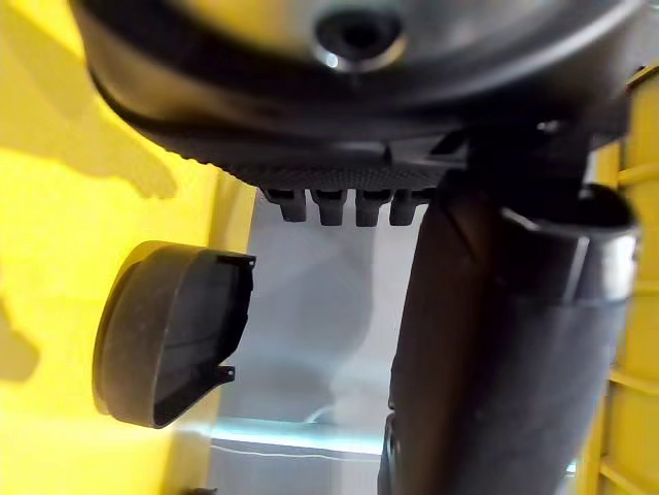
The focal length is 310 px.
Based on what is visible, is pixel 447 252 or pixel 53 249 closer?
pixel 447 252

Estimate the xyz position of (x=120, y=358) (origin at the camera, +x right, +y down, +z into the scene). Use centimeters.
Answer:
(-13.2, 5.6, 18.2)

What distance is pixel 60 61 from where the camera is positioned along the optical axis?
0.13m

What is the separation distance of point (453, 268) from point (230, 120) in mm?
43

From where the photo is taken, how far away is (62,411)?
0.16 meters

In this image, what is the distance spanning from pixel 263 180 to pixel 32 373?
0.15m

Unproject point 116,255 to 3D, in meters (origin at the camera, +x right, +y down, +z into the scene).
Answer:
(-0.141, -0.005, 0.190)

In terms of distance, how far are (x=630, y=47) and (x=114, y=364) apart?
0.793ft

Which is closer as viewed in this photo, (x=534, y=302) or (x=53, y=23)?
(x=534, y=302)

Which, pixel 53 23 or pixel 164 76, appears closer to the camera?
pixel 164 76

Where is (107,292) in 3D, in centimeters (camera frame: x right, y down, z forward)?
(-14.4, 1.8, 18.7)

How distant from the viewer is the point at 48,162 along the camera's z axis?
133 mm

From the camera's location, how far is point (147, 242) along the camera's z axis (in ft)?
0.72

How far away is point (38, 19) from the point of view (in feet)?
0.39

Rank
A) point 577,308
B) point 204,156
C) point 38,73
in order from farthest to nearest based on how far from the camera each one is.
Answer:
point 38,73, point 204,156, point 577,308

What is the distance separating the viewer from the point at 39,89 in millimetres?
123

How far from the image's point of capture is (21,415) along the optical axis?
0.437 ft

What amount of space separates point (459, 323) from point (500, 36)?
0.04 meters

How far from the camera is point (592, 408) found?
0.05 m

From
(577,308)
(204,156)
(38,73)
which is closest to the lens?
(577,308)

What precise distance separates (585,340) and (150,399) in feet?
0.72

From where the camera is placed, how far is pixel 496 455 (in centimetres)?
5.0

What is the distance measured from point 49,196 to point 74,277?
4.5cm
